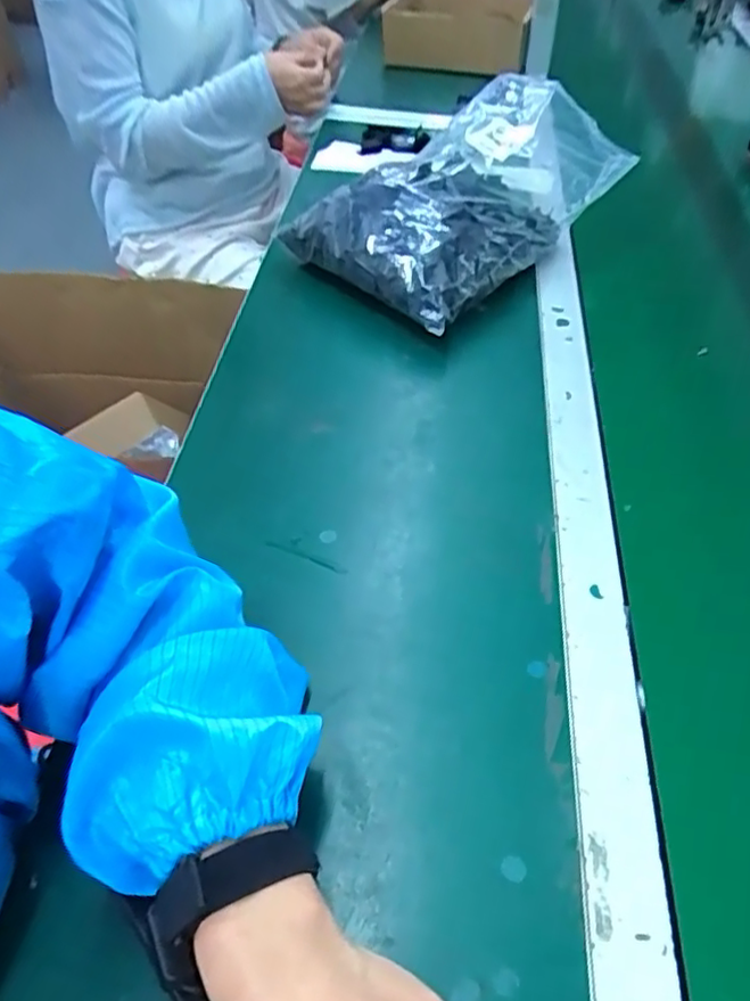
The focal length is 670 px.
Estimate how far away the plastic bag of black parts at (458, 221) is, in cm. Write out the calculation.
Edge pixels: (351, 285), (581, 107)
Physical span ≈ 30.6 cm
Span in pixels = √((581 − 351)² + (285 − 107)²) = 291 px
Distance from the camera = focal length × physical span / span in pixels = 670 × 30.6 / 291 = 70.5 cm
